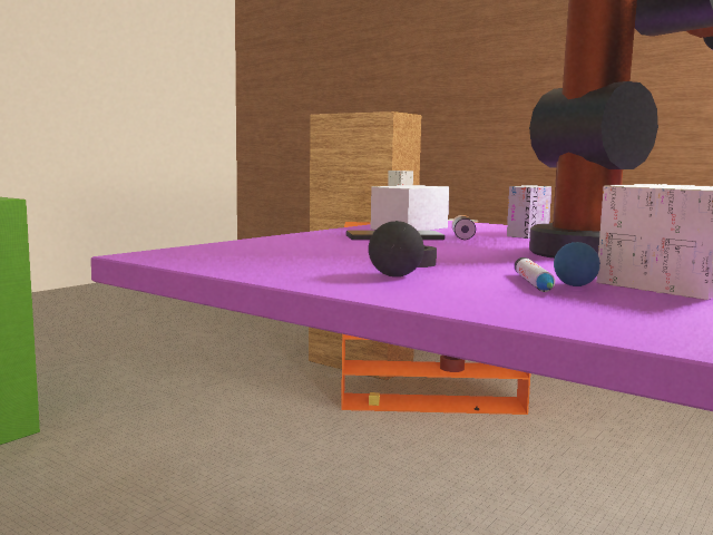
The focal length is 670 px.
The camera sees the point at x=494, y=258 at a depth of 83.5cm.
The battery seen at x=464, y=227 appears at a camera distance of 101.3cm.
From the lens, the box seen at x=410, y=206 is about 109.4cm away.
